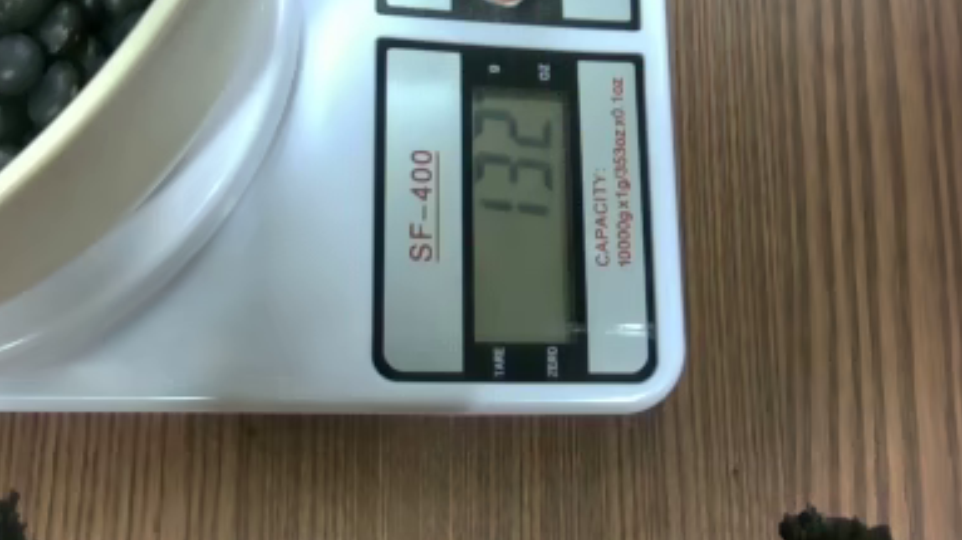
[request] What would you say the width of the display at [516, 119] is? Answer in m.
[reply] 0.019 m
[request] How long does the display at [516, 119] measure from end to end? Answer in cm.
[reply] 5.1 cm
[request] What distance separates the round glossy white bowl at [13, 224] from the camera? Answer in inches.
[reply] 3.1 in
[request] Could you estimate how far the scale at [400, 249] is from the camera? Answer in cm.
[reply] 15.6 cm
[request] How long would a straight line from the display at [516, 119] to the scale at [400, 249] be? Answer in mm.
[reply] 36 mm
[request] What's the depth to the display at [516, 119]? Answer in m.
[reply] 0.164 m
